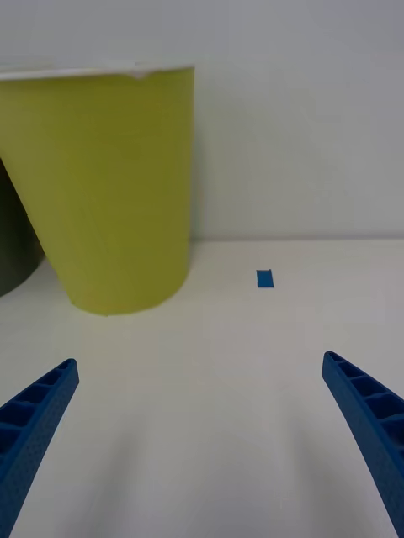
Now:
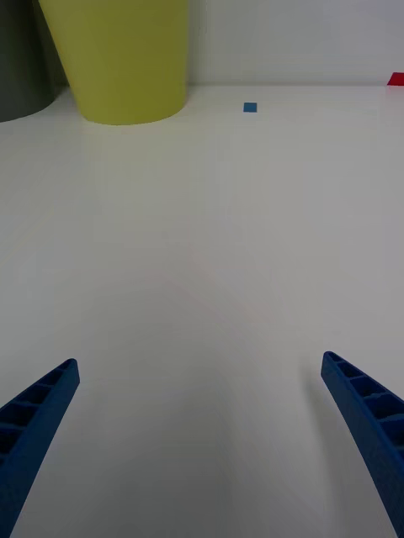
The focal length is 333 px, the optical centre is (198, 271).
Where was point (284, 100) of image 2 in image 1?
[302, 264]
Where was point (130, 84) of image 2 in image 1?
[121, 275]
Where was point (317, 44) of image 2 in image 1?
[332, 201]
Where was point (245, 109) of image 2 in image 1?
[258, 280]
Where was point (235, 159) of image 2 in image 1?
[259, 387]
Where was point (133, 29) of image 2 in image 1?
[125, 225]
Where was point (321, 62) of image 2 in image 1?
[336, 216]
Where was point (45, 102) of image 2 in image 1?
[23, 275]
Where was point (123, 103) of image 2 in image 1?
[113, 293]
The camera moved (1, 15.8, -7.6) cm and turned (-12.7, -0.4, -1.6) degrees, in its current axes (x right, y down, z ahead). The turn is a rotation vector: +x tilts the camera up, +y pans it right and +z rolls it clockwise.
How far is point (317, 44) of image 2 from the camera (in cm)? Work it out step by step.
Same point in image 1: (332, 201)
Lens distortion: too large to triangulate
Depth by eye ≈ 50.2 cm
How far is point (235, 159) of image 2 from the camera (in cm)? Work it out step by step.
Same point in image 1: (259, 387)
Lens distortion: small
Without the rotation = (259, 387) rotated by (12.7, 0.4, 1.6) degrees = (256, 311)
Parallax in y = 311 - 159 = 152 px
Pixels from centre = 311 - 271 = 40 px
Depth = (focal length * move down - pixels from centre * move ahead) / parallax = (333 * 15.8 - 40 * (-7.6)) / 152 = (5261.4 - (-304)) / 152 = 5565.4 / 152 = 36.6 cm
